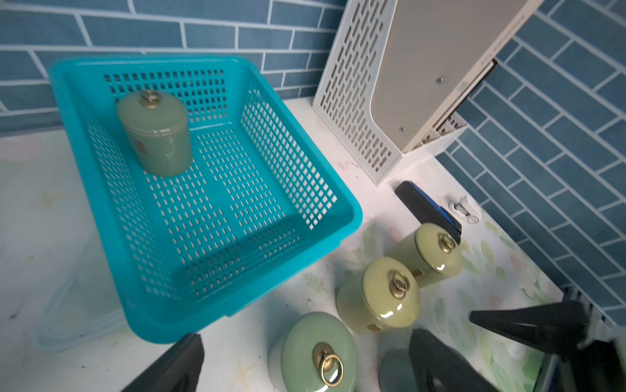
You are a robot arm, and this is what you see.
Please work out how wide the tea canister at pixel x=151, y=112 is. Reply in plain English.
Approximately 7.9 centimetres.

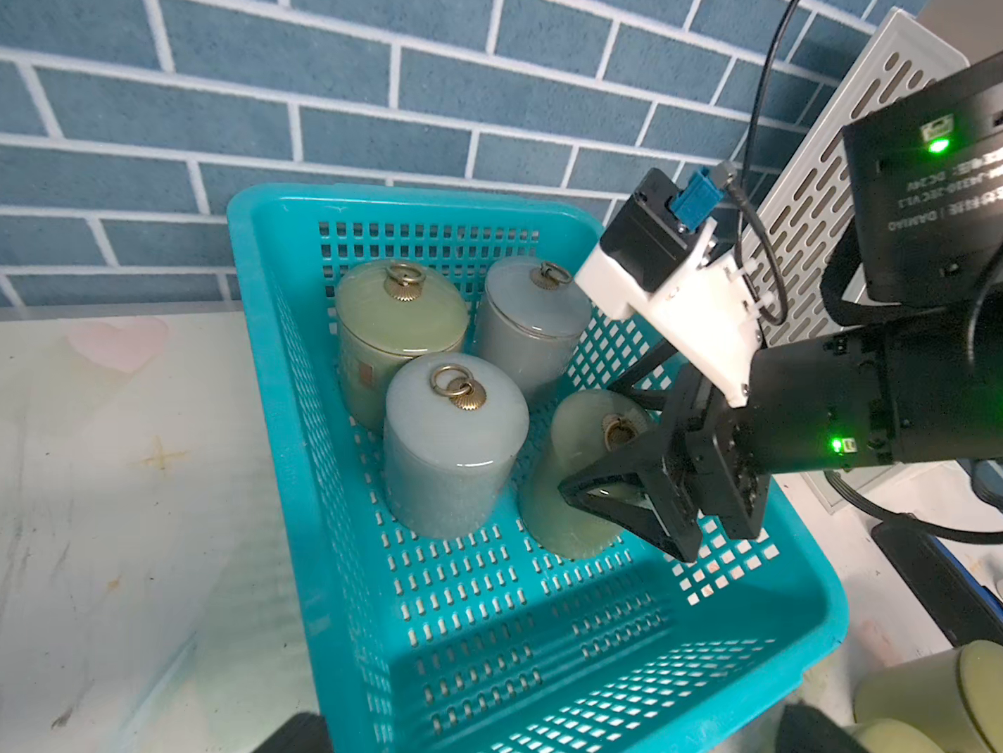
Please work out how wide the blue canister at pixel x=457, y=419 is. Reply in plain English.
Approximately 7.5 centimetres.

